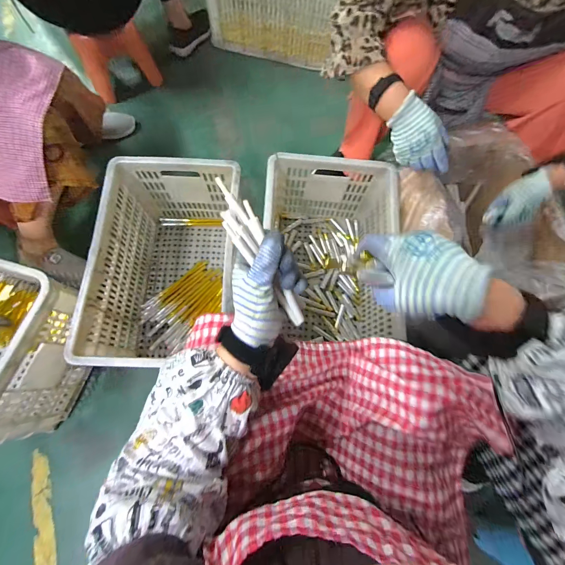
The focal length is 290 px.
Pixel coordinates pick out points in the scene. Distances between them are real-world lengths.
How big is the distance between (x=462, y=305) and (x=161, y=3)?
1.366 metres

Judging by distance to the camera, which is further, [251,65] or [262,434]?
[251,65]

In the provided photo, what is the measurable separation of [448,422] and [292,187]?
0.641m

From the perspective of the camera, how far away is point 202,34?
44.56 inches

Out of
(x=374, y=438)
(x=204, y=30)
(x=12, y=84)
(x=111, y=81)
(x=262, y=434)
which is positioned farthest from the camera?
(x=204, y=30)

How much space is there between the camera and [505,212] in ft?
1.959

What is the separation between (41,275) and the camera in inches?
22.28

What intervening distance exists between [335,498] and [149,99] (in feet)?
4.398

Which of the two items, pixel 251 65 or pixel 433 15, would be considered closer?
pixel 433 15

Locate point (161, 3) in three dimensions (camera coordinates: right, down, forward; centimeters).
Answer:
(-41.9, -96.7, 101.3)

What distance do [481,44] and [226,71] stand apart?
98.8 cm

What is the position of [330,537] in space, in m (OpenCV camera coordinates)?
(0.039, 0.209, 0.239)

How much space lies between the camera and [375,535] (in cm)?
26.4

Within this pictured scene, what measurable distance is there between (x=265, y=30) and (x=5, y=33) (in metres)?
1.046

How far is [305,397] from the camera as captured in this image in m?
0.415

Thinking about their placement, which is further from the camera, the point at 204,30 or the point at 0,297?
the point at 204,30

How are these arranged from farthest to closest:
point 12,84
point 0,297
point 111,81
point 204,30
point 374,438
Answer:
point 204,30
point 111,81
point 0,297
point 12,84
point 374,438

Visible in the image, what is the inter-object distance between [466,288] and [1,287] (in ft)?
3.336

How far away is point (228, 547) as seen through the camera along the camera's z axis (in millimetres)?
263

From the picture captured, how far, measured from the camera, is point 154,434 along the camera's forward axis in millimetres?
319

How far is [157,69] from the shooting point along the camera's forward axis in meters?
1.082

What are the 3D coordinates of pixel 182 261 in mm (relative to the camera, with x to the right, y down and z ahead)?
(-301, -63, 878)

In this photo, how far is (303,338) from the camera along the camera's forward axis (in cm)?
81.4
